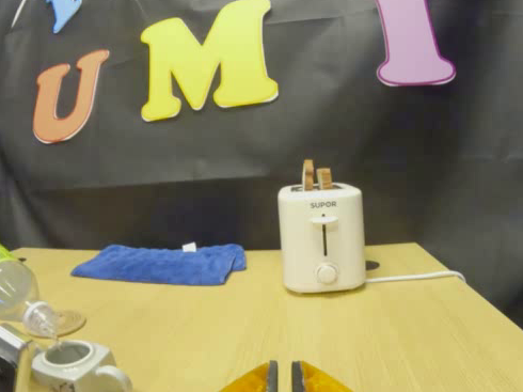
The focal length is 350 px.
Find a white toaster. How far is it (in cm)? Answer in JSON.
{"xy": [317, 213], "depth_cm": 49.8}
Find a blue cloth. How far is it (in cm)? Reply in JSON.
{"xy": [146, 266], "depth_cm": 65.3}
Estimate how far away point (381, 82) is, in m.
0.65
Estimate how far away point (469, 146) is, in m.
0.65
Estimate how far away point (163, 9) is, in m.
0.75
